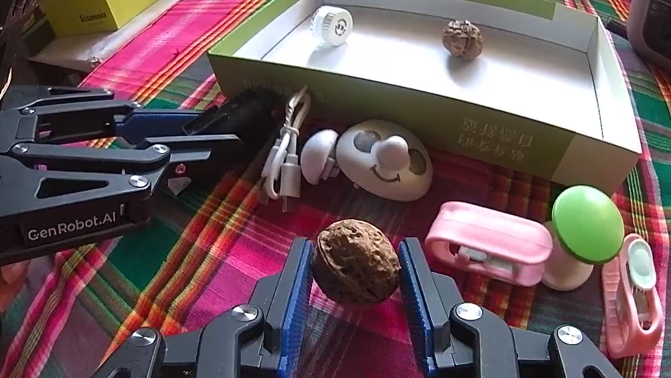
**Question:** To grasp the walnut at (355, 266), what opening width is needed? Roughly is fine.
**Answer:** 0.03 metres

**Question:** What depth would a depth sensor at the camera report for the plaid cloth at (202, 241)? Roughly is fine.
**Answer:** 0.15 metres

